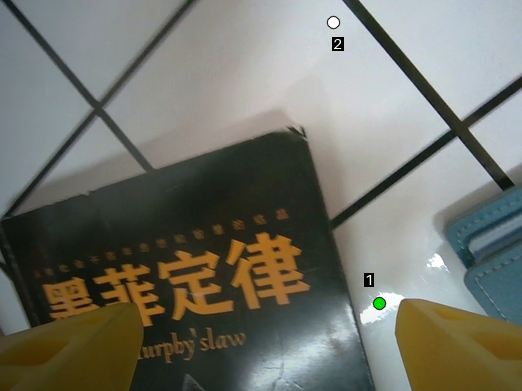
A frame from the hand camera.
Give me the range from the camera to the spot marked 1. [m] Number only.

0.126

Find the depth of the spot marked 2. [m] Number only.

0.112

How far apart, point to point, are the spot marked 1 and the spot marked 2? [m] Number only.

0.106

